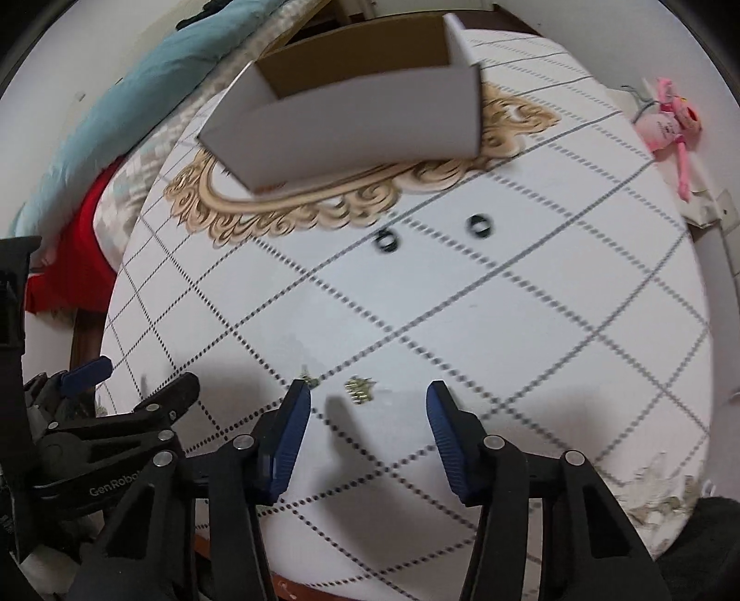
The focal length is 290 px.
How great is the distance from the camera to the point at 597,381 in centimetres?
10.5

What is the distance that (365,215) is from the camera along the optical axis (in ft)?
0.542

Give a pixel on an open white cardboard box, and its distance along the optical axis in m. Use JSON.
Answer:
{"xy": [352, 125], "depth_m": 0.139}

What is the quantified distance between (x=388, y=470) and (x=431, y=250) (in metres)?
0.115

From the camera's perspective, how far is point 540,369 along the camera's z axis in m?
0.117

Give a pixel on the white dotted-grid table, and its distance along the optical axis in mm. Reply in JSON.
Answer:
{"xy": [509, 324], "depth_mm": 127}

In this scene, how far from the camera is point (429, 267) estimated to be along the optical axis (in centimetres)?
14.6

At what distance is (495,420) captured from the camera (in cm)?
11.7

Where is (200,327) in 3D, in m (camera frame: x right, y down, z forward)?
(-0.120, 0.010, 0.180)

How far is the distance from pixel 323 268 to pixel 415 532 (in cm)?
15.4

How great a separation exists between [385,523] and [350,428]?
0.055 m

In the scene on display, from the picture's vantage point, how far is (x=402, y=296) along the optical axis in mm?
146

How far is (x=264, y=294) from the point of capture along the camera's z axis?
0.559ft

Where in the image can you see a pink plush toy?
(666, 125)

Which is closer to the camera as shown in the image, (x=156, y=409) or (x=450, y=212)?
(x=156, y=409)

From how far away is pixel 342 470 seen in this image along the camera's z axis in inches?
5.11

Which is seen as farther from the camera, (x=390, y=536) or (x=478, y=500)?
(x=390, y=536)

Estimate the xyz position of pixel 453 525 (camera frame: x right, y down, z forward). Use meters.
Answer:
(0.042, 0.104, 0.107)

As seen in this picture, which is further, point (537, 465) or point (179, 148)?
point (179, 148)

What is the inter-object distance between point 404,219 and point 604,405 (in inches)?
5.95
